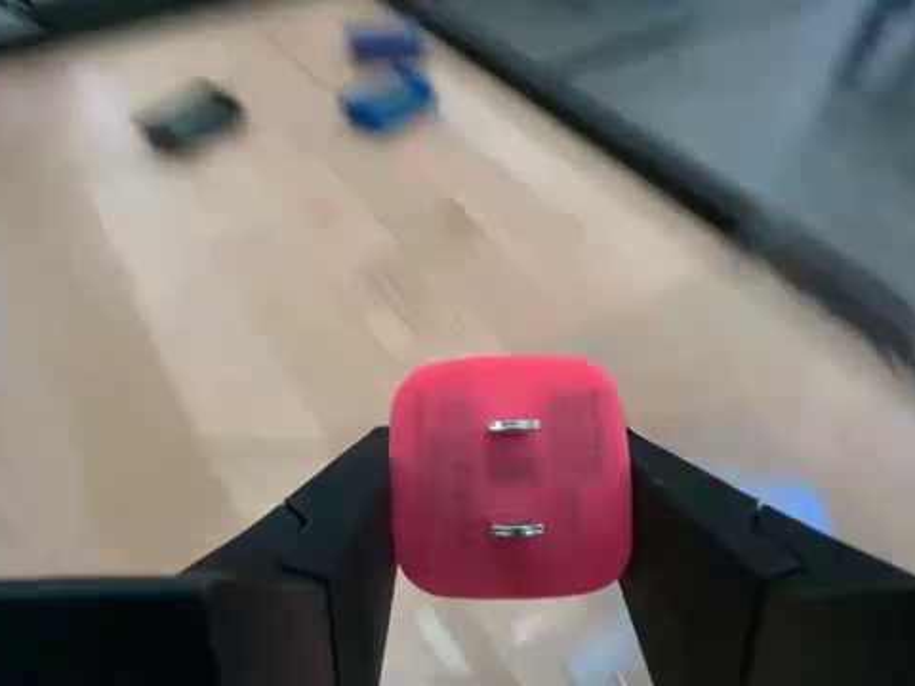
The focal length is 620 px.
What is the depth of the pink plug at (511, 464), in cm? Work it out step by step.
Physical span ≈ 3.5 cm
Edges: (511, 355), (511, 597)
Span in pixels = 597 − 355 = 242 px
Depth = focal length × physical span ÷ span in pixels = 620 × 3.5 ÷ 242 = 9.0 cm
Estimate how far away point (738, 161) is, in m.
1.867
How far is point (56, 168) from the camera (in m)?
0.387
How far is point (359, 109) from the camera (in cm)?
41.4
